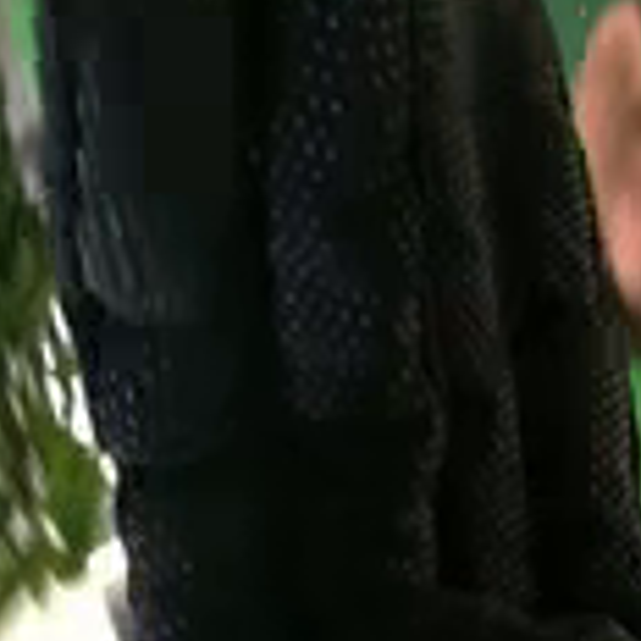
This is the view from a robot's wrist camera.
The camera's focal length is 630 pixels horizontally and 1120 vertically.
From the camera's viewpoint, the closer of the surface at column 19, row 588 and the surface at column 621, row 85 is the surface at column 621, row 85.
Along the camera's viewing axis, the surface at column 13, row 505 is 2.80 meters out.
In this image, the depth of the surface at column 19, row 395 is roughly 2.79 meters.
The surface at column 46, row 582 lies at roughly 2.92 meters from the camera.
